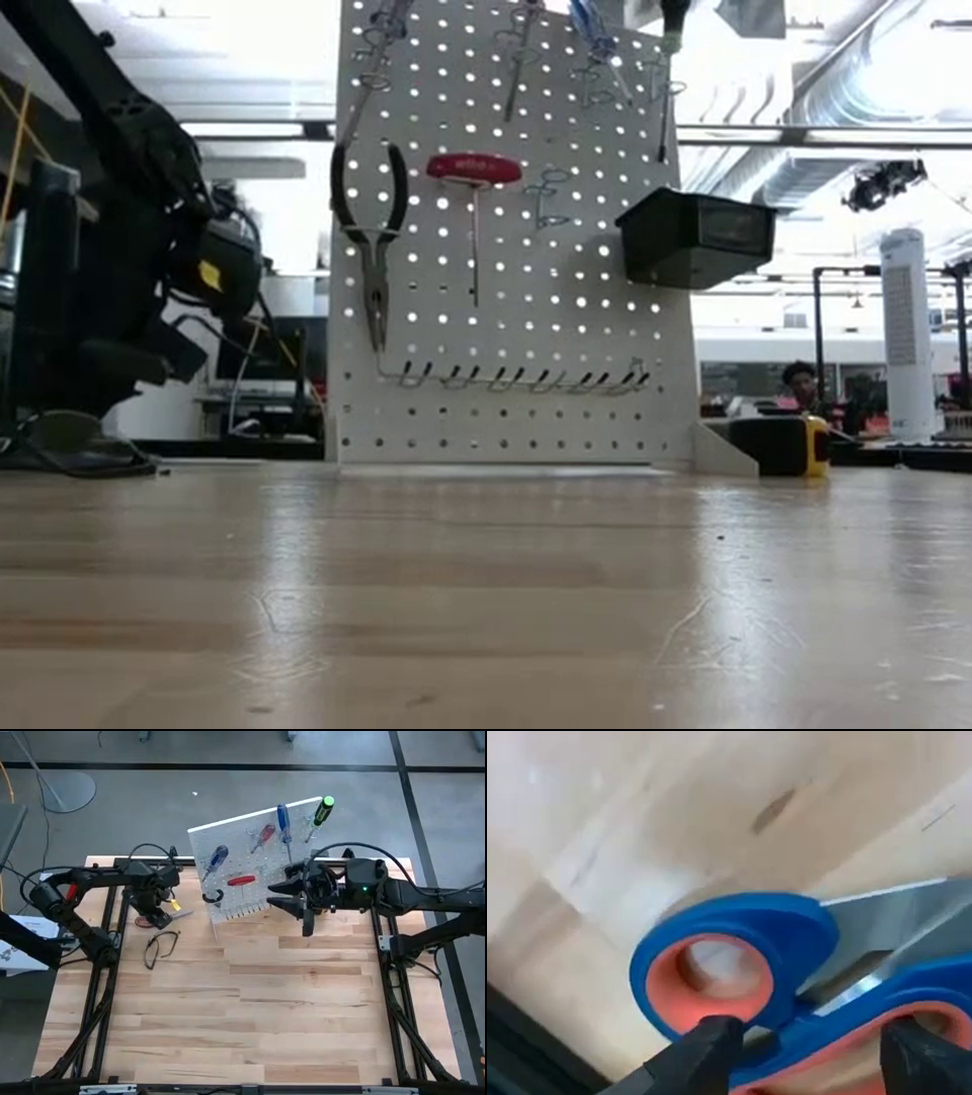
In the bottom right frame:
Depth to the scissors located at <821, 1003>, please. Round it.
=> 10 centimetres
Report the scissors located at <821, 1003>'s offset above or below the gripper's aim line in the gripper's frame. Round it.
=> 1 centimetre up
